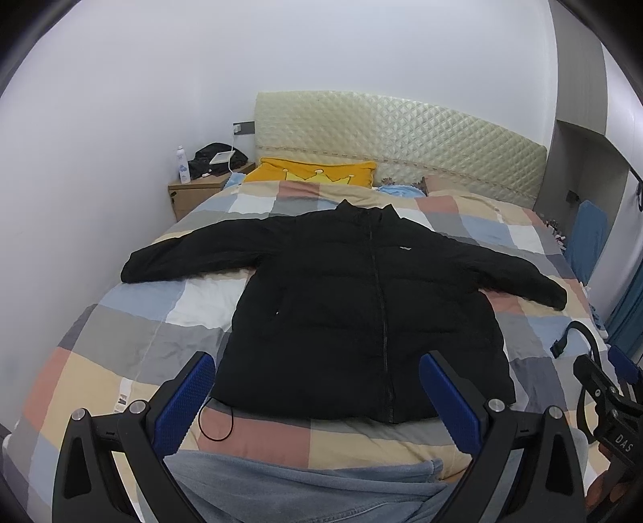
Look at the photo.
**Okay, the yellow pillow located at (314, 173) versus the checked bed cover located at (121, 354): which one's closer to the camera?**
The checked bed cover

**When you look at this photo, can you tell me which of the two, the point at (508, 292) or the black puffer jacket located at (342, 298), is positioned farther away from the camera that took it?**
The point at (508, 292)

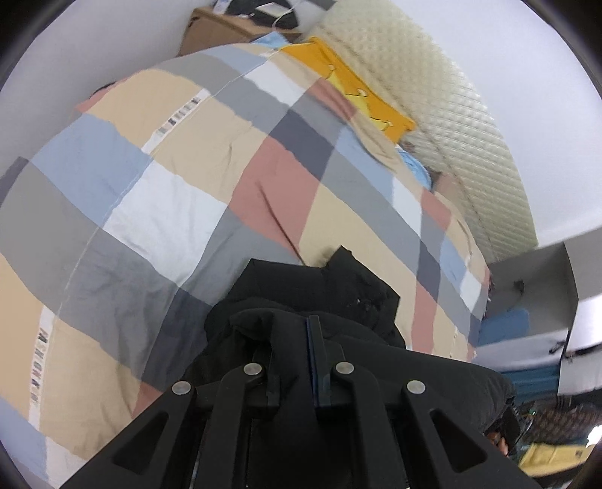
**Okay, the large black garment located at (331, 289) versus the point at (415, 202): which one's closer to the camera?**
The large black garment located at (331, 289)

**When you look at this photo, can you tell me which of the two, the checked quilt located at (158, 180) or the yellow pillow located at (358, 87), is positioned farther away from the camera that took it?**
The yellow pillow

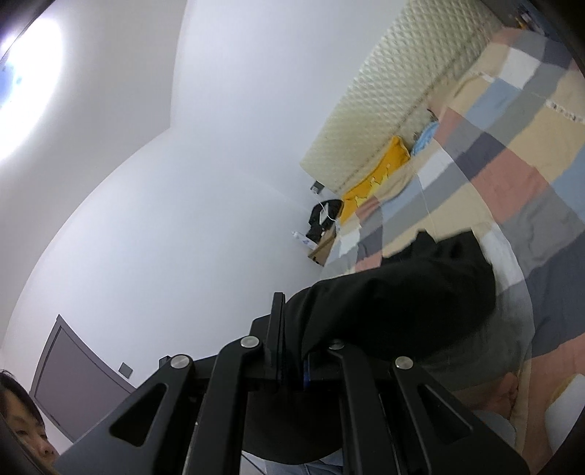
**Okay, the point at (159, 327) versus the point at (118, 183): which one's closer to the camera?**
The point at (159, 327)

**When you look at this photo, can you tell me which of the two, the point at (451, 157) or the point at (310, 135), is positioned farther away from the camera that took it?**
The point at (310, 135)

